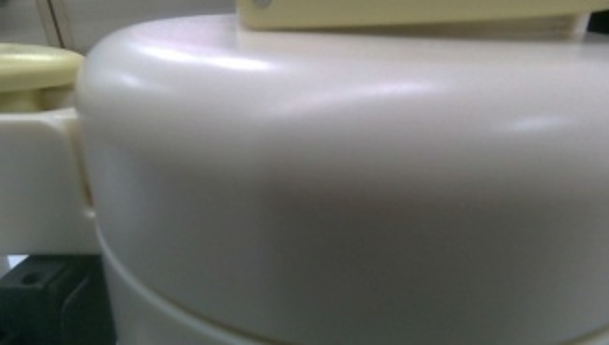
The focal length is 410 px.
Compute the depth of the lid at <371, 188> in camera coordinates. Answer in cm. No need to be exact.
About 4 cm
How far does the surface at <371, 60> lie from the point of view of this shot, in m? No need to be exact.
About 0.05 m
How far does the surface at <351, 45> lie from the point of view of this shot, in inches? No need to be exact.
About 2 in
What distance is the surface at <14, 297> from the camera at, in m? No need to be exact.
About 0.06 m
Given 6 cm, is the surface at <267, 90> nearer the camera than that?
Yes
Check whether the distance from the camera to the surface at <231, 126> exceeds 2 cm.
Yes
